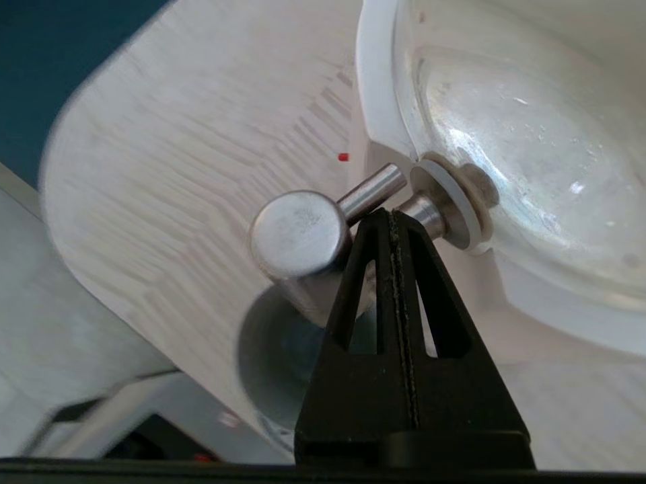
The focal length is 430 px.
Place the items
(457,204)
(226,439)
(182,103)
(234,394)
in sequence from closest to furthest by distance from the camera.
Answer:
(457,204) < (234,394) < (182,103) < (226,439)

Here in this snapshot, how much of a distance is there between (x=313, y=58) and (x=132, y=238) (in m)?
0.236

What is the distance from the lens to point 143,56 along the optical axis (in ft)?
1.386

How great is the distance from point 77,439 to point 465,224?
97.5 cm

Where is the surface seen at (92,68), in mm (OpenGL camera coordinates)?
(-398, 299, -767)

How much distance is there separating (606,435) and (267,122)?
0.389 metres

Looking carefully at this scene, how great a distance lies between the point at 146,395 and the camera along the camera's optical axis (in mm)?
856

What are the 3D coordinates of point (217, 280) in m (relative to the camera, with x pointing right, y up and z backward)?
(-0.088, -0.032, -0.366)

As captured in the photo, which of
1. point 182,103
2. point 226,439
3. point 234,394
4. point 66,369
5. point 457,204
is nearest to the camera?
point 457,204

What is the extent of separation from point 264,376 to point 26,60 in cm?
84.3

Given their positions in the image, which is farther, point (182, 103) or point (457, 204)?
point (182, 103)

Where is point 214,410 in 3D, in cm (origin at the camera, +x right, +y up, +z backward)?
(-20.7, -32.3, -83.8)

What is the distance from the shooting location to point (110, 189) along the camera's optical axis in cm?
38.8

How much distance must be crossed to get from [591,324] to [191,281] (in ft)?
1.006

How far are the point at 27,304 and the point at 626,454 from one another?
4.321 feet

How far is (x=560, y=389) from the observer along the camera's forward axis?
34.0 cm

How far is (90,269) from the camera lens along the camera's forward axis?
0.369m

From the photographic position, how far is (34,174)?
0.715 meters

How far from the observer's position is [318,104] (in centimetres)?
40.7

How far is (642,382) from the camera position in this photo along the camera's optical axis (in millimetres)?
335

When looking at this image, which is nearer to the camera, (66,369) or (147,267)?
(147,267)

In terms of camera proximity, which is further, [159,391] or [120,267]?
[159,391]

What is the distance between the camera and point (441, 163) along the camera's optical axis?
0.388 ft
